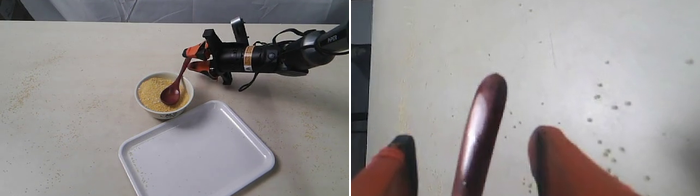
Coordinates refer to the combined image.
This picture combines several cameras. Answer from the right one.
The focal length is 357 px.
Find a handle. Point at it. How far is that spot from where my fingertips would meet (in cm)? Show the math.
Where the fingertips would meet: at (477, 163), depth ≈ 12.0 cm
Handle: at (484, 106), depth ≈ 11.6 cm
Forward = object depth - fingertip depth = 11.6 - 12.0 = -0.4 cm
Right of the fingertips ≈ 0.2 cm
Down from the fingertips ≈ -2.0 cm
Total distance = √(forward² + right² + down²) = √((-0.4)² + 0.2² + (-2.0)²) = 2.0 cm
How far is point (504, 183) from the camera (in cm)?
22.7
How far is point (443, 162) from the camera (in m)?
0.342
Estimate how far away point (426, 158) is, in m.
0.396
